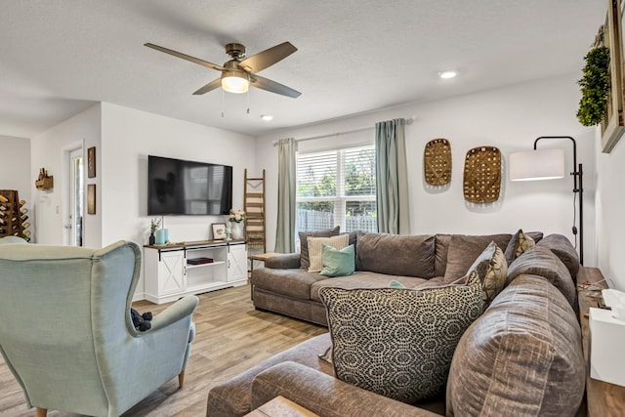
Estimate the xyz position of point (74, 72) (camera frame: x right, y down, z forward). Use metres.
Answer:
(-2.31, -1.32, 3.13)

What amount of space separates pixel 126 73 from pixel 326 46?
6.54 ft

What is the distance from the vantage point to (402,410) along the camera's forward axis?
86 centimetres

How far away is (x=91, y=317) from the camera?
1477mm

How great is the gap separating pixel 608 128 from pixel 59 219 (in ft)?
21.5

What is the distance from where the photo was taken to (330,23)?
234cm

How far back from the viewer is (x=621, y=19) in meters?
1.33

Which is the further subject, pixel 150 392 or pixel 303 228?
pixel 303 228

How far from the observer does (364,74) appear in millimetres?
3250

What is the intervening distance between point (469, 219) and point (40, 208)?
701 cm

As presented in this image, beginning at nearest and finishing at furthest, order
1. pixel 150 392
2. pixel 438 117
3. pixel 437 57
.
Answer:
pixel 150 392, pixel 437 57, pixel 438 117

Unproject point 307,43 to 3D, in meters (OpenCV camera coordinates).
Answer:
(-0.04, -1.33, 2.62)

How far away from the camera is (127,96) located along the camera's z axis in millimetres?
3787

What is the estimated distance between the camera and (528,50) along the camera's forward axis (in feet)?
8.98

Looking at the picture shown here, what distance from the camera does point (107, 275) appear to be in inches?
58.1

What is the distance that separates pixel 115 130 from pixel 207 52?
213 centimetres

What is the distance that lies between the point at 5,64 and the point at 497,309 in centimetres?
423

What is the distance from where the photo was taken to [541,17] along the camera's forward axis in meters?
2.26

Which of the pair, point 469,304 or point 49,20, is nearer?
point 469,304

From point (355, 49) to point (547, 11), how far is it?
4.38 feet

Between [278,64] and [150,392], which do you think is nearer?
[150,392]

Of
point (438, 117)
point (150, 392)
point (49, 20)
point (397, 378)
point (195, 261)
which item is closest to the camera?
point (397, 378)

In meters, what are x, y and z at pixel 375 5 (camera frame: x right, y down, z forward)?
(0.42, -1.34, 2.13)
